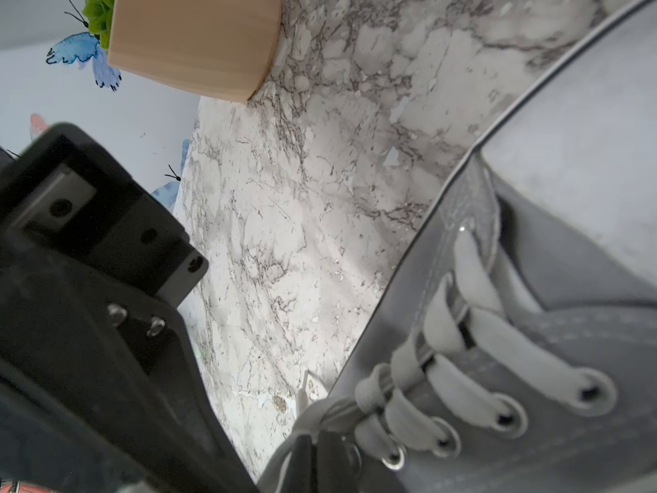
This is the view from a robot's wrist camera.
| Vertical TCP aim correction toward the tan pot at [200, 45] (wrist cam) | Up. |
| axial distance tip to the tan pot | 24cm. |
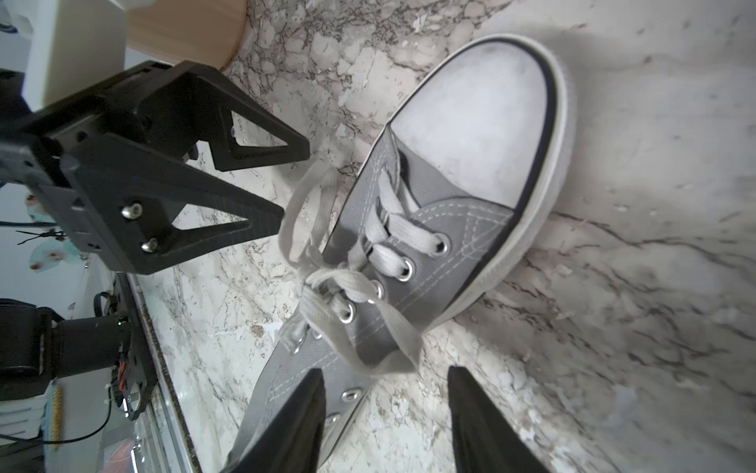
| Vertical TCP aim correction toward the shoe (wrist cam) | Up. |
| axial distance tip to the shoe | 3cm. |
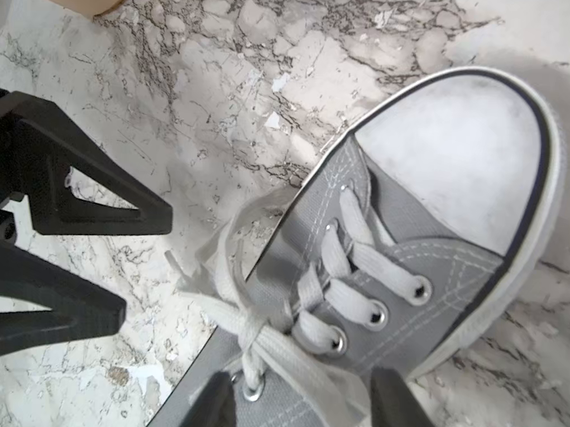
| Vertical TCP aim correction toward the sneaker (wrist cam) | Up. |
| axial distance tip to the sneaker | 4cm. |
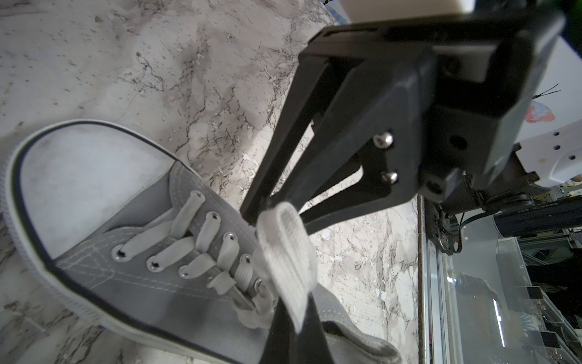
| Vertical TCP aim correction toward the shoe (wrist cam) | Up. |
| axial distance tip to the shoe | 2cm. |
